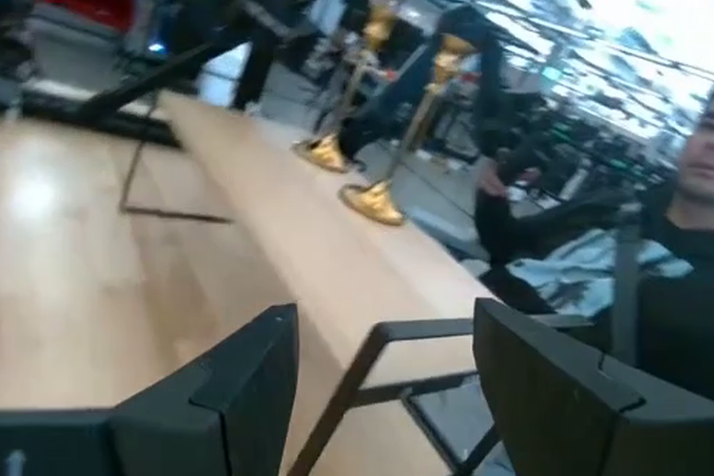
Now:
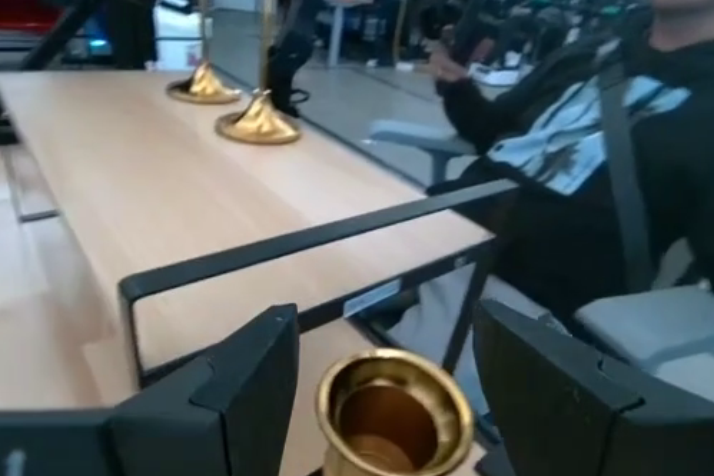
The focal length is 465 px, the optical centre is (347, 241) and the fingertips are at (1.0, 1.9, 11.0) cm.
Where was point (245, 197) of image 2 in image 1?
[377, 265]
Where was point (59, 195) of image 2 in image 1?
[248, 221]
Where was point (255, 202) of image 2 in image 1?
[385, 271]
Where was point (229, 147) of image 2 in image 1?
[352, 215]
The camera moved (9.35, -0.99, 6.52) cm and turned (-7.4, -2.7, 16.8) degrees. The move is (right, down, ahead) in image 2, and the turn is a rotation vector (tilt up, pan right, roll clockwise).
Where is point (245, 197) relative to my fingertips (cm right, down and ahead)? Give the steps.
Same point in image 1: (377, 265)
Lens distortion: small
Without the rotation = (377, 265) rotated by (7.4, 2.7, -16.8) degrees = (396, 193)
Disparity in x = 396 - 245 = 151 px
Pixels from centre = 396 - 347 = 49 px
Depth = (focal length * move right - pixels from centre * move ahead) / disparity = (465 * 9.35 - 49 * 6.52) / 151 = (4347.75 - 319.48) / 151 = 4028.27 / 151 = 26.7 cm
Right of the camera = (x - centre x) * depth / focal length = (245 - 347) * 26.7 / 465 = -5.9 cm
Down from the camera = (y - centre y) * depth / focal length = (197 - 241) * 26.7 / 465 = -2.5 cm
Offset = (right, down, depth) - fingertips = (-5.9, -2.5, 26.7) - (1.0, 1.9, 11.0) = (-6.9, -4.4, 15.7) cm
Would the fingertips close on that exact spot? no
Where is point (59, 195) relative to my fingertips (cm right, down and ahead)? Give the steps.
Same point in image 1: (248, 221)
Lens distortion: small
Without the rotation = (248, 221) rotated by (7.4, 2.7, -16.8) degrees = (259, 188)
Disparity in x = 259 - 59 = 200 px
Pixels from centre = 259 - 347 = -88 px
Depth = (focal length * move right - pixels from centre * move ahead) / disparity = (465 * 9.35 - (-88) * 6.52) / 200 = (4347.75 - (-573.76)) / 200 = 4921.51 / 200 = 24.6 cm
Right of the camera ~ -15.4 cm
Down from the camera ~ -2.5 cm
Offset = (right, down, depth) - fingertips = (-15.4, -2.5, 24.6) - (1.0, 1.9, 11.0) = (-16.4, -4.4, 13.6) cm
Would the fingertips close on that exact spot? no
